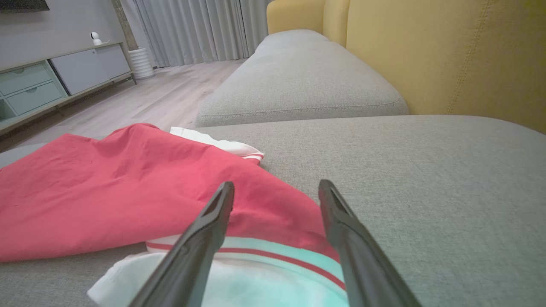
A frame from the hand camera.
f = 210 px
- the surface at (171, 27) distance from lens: 317.7 centimetres
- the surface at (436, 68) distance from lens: 44.8 centimetres
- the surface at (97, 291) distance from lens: 11.0 centimetres
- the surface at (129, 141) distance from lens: 25.5 centimetres
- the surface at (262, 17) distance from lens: 301.0 centimetres
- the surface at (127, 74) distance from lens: 250.8 centimetres
